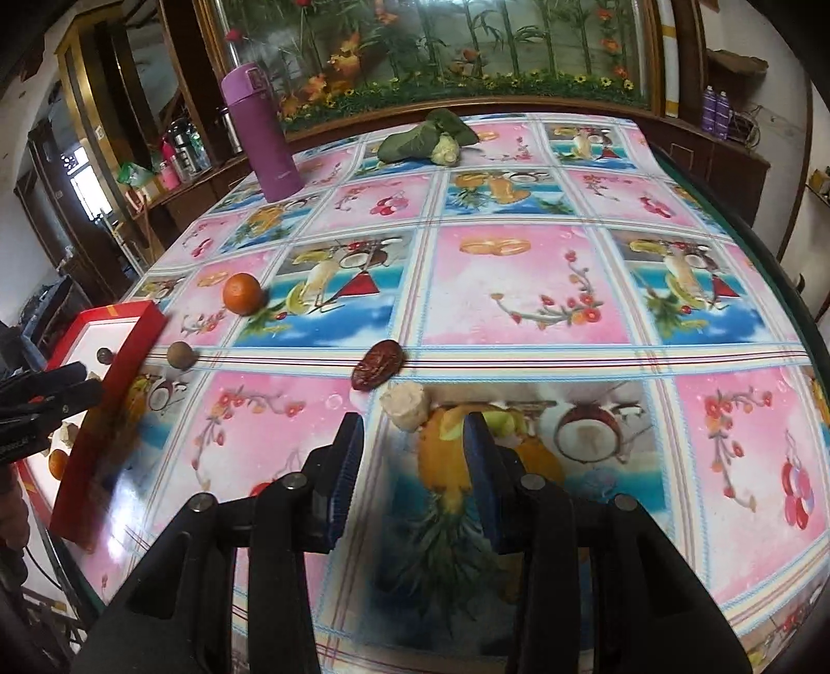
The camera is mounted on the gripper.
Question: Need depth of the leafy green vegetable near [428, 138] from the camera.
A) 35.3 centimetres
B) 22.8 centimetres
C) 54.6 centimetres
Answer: A) 35.3 centimetres

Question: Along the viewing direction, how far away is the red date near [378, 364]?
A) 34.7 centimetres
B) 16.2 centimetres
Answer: B) 16.2 centimetres

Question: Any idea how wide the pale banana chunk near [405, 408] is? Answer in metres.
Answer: 0.023 metres

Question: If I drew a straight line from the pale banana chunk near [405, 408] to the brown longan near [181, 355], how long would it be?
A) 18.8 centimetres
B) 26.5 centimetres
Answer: A) 18.8 centimetres

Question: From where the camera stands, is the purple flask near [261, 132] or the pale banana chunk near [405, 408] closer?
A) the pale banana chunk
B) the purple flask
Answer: A) the pale banana chunk

